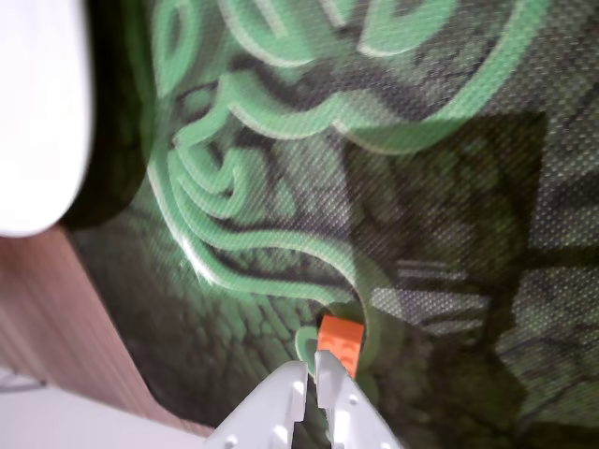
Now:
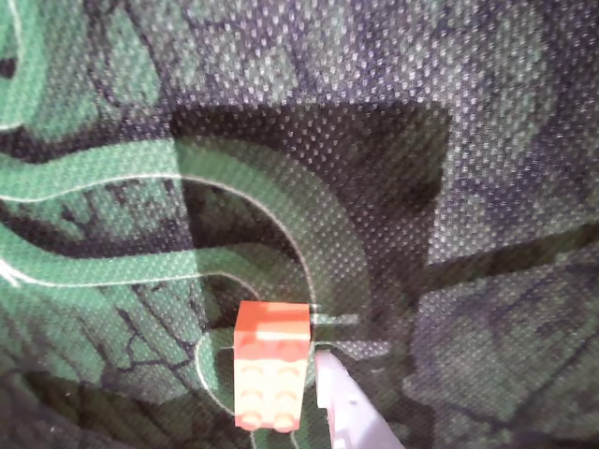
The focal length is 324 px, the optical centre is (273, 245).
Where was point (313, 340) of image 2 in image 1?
[364, 345]
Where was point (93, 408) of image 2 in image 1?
[235, 353]
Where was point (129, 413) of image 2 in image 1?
[255, 361]
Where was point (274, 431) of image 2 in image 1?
hidden
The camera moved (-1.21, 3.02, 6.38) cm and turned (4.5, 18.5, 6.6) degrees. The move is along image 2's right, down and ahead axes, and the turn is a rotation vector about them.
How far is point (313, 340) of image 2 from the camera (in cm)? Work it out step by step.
In image 1: (364, 345)
Lens distortion: small
Without the rotation = (364, 345) rotated by (-4.5, -18.5, -6.6) degrees = (270, 364)
Shift in x = 270 − 313 = -43 px
Pixels from centre = 270 − 273 = -3 px
Depth = (focal length × move right − pixels from centre × move ahead) ÷ shift = (324 × (-1.21) − (-3) × 6.38) ÷ (-43) = (-392.04 − (-19.14)) ÷ (-43) = -372.9 ÷ (-43) = 8.7 cm
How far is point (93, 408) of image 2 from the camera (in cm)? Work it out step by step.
In image 1: (235, 353)
Lens distortion: small
Without the rotation = (235, 353) rotated by (-4.5, -18.5, -6.6) degrees = (134, 404)
Shift in x = 134 − 93 = 41 px
Pixels from centre = 134 − 273 = -139 px
Depth = (focal length × move right − pixels from centre × move ahead) ÷ shift = (324 × (-1.21) − (-139) × 6.38) ÷ 41 = (-392.04 − (-886.82)) ÷ 41 = 494.78 ÷ 41 = 12.1 cm
